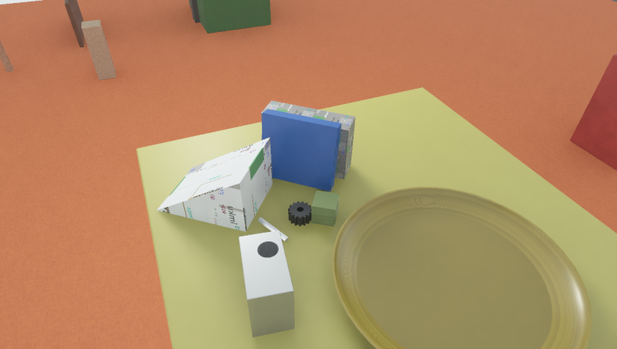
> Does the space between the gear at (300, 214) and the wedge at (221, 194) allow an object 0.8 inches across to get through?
yes
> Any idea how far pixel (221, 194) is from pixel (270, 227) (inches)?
approx. 3.0 inches
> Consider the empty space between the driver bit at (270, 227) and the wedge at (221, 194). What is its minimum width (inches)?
approx. 0.3 inches
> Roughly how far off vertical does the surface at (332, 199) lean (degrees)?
approx. 90°
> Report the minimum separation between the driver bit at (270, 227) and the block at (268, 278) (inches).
approx. 1.6 inches
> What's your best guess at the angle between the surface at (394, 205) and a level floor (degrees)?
approx. 33°
